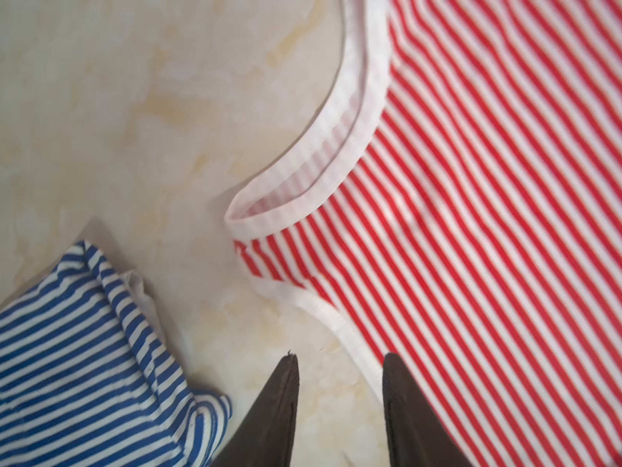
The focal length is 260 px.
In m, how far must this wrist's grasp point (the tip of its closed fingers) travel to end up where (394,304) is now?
0.080

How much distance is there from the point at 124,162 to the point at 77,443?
7.37 inches

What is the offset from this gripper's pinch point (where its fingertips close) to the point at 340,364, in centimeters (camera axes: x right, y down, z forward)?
(1.2, 3.2, 7.8)

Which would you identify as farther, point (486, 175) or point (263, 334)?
point (263, 334)

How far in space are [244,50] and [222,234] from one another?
0.377 ft

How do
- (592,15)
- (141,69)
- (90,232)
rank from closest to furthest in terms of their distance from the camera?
(592,15)
(141,69)
(90,232)

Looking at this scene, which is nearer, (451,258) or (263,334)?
(451,258)

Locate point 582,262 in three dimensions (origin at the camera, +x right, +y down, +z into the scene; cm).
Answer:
(15.2, 1.5, 13.2)

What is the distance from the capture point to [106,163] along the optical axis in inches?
8.17

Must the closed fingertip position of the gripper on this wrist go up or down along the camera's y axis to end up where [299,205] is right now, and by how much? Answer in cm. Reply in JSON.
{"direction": "up", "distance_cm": 6.6}

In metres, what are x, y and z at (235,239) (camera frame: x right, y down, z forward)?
(-0.050, 0.004, 0.183)

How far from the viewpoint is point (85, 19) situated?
20.3 cm

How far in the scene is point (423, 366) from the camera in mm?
159

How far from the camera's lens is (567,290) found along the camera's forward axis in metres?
0.135

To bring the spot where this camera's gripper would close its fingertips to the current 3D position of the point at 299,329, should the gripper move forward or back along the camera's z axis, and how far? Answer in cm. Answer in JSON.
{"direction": "forward", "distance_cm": 8.3}

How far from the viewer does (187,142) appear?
0.189 m

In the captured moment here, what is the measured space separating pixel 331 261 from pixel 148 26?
199 millimetres

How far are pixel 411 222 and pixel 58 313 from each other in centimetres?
24.5

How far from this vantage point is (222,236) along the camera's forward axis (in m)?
0.187

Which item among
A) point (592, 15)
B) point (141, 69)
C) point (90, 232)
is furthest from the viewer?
point (90, 232)

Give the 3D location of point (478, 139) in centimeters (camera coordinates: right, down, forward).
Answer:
(9.7, -5.1, 14.1)

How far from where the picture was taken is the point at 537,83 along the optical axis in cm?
13.1

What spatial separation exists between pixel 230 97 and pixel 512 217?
190 millimetres

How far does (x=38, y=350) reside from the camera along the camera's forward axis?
0.206 m

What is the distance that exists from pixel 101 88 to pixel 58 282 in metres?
0.132

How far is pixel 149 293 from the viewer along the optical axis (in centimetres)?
20.7

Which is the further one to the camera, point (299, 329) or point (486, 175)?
point (299, 329)
